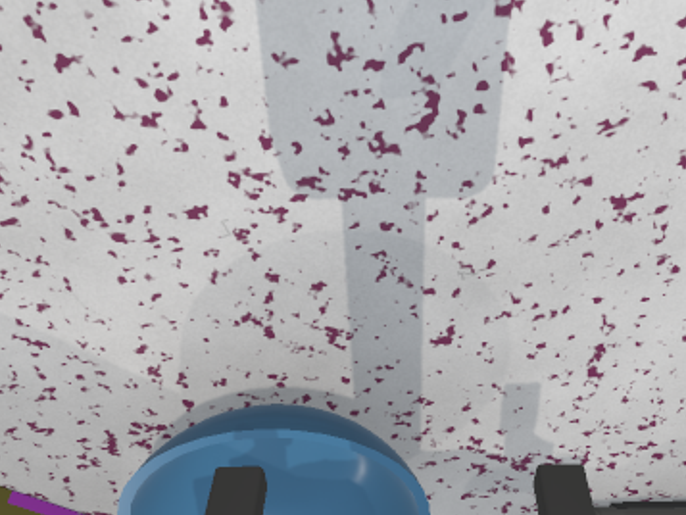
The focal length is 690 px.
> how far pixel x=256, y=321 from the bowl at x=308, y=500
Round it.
The Euclidean distance from pixel x=256, y=321 to the bowl at x=308, y=500 measures 3 in.
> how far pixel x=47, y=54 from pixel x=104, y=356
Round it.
The Euclidean distance from pixel x=47, y=54 to pixel x=104, y=356 measures 3 in.
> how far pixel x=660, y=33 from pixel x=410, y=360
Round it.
The Euclidean distance from pixel x=660, y=33 to pixel x=410, y=360 measures 4 in.
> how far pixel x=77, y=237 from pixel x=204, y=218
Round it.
The Euclidean distance from pixel x=77, y=237 to pixel x=204, y=218 measures 1 in.
